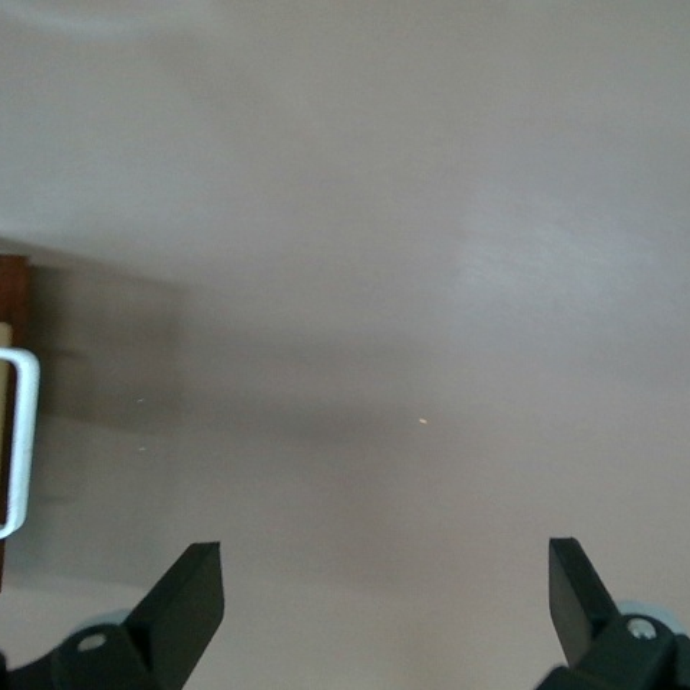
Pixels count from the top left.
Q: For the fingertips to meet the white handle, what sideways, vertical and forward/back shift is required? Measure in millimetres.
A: left by 321, then up by 12, then forward by 306
